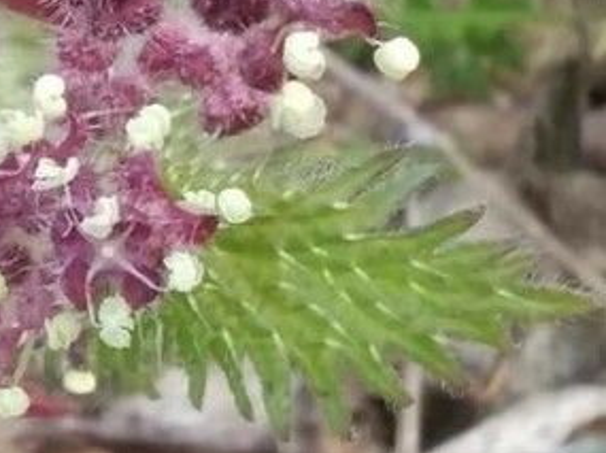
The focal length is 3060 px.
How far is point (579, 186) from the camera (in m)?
0.233
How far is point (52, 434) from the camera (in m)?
0.226
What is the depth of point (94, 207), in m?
0.157
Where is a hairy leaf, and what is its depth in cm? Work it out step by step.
Pixel: (330, 286)
Edge pixels: (105, 354), (577, 298)
Span in the image = √((577 − 105)² + (354 − 298)²) = 475 px
Actual span ≈ 2.6 cm
Distance from the camera = focal length × actual span ÷ span in the image = 3060 × 2.6 ÷ 475 = 16.7 cm
